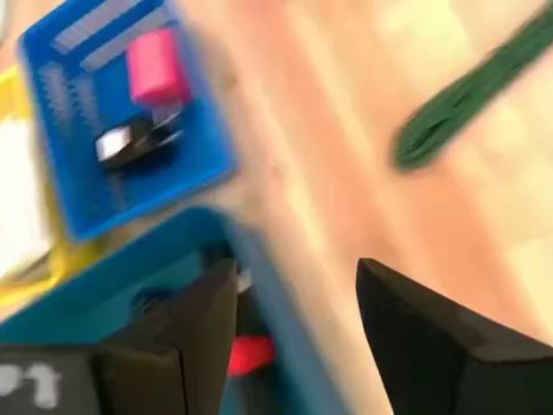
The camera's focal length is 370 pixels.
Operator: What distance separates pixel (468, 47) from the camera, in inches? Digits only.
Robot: 8.5
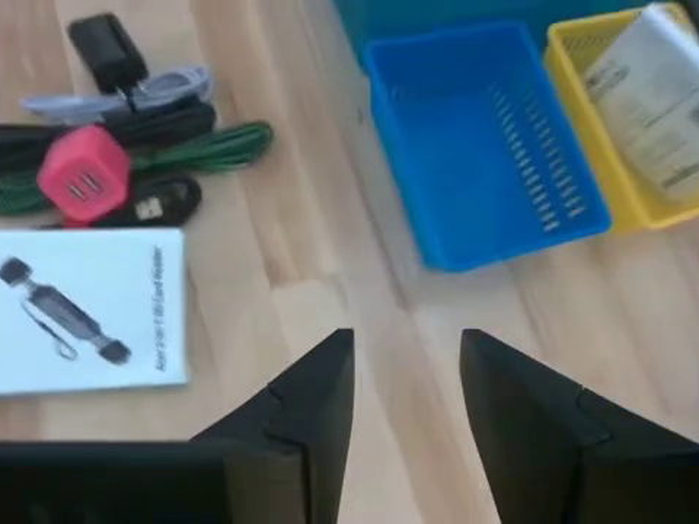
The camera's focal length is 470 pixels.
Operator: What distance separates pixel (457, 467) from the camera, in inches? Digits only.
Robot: 11.0
